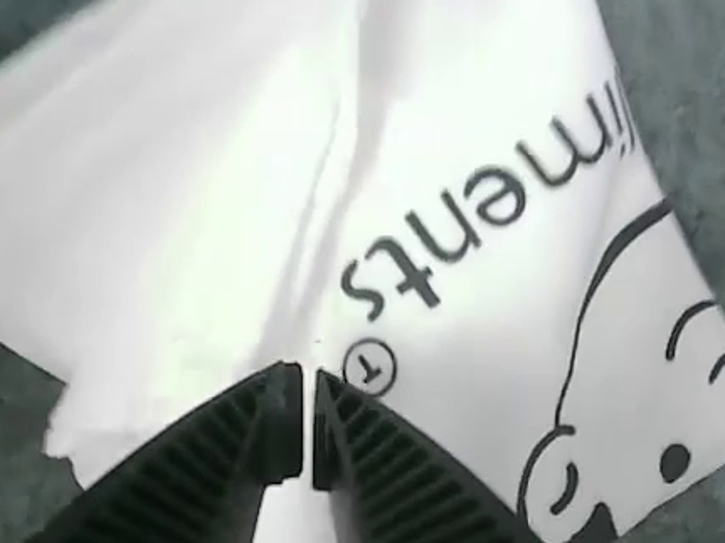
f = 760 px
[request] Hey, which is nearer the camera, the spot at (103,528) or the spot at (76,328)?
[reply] spot at (103,528)
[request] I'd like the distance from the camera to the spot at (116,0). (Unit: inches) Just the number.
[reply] 6.7
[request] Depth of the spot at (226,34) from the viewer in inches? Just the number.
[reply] 6.6
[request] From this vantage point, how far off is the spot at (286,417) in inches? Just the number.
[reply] 4.7
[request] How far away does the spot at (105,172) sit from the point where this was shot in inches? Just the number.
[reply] 6.8
